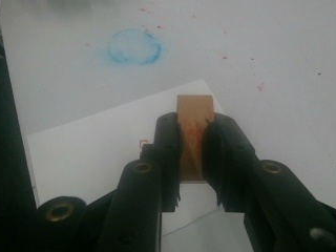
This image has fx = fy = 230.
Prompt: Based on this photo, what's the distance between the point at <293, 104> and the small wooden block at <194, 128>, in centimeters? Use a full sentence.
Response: Going straight from the point at <293, 104> to the small wooden block at <194, 128> covers 13.6 cm.

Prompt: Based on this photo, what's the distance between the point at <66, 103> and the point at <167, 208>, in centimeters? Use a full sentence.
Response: Going straight from the point at <66, 103> to the point at <167, 208> covers 13.5 cm.

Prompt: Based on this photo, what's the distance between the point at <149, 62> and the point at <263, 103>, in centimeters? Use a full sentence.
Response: Going straight from the point at <149, 62> to the point at <263, 103> covers 10.6 cm.

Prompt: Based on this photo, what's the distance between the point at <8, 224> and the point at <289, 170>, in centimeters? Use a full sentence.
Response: Going straight from the point at <8, 224> to the point at <289, 170> covers 16.0 cm.

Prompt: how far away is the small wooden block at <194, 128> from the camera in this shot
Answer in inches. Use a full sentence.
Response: The z-distance from the camera to the small wooden block at <194, 128> is 4.1 in.

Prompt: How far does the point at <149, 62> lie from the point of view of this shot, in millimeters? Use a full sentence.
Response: The point at <149, 62> appears at a camera distance of 204 mm.

